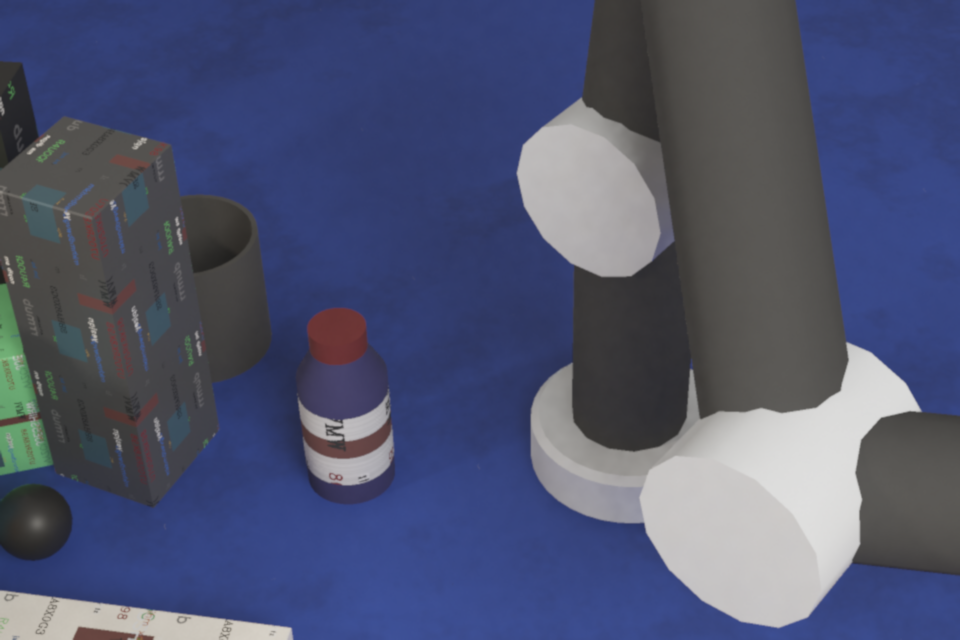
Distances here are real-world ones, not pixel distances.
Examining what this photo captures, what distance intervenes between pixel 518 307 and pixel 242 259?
0.180 meters

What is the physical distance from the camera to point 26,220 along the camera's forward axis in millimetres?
817

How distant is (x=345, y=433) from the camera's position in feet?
2.904

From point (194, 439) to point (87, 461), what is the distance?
59 millimetres

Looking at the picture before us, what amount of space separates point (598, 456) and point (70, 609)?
277 mm

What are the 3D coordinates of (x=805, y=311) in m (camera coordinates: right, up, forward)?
(0.124, 0.003, 0.653)

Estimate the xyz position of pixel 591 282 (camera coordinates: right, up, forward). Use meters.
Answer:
(0.055, 0.018, 0.835)

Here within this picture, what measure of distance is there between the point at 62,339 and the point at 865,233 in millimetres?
515

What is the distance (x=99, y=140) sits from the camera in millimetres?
843

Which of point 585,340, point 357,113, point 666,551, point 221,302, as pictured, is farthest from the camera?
point 357,113

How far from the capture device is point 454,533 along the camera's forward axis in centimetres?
90.1

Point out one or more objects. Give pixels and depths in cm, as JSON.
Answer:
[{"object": "ball", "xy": [34, 522], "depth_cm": 86.9}, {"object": "bottle", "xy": [345, 410], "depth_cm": 87.5}]

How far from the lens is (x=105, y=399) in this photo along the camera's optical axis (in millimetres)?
878

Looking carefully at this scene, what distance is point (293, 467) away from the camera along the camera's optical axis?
94.2 centimetres

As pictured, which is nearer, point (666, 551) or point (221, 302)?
point (666, 551)

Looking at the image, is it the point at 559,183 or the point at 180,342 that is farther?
the point at 180,342

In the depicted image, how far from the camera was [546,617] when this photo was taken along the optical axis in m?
0.856

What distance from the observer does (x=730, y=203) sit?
65.6 cm
